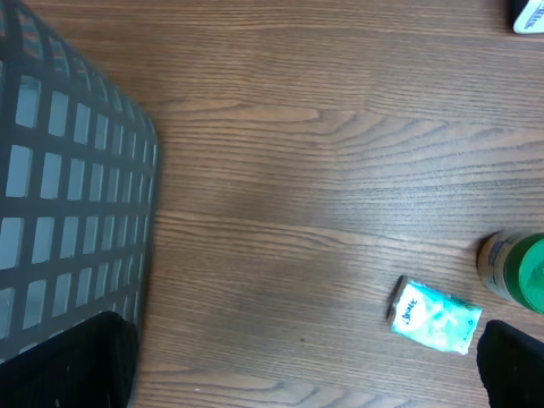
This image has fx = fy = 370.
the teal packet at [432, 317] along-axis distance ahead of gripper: 191 millimetres
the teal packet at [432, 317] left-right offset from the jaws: right 120 millimetres
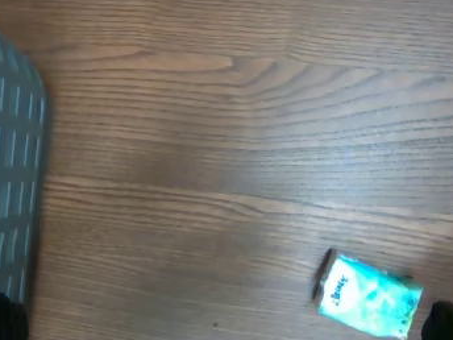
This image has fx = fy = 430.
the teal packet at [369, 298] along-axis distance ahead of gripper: 191 millimetres
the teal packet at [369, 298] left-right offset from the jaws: right 120 millimetres
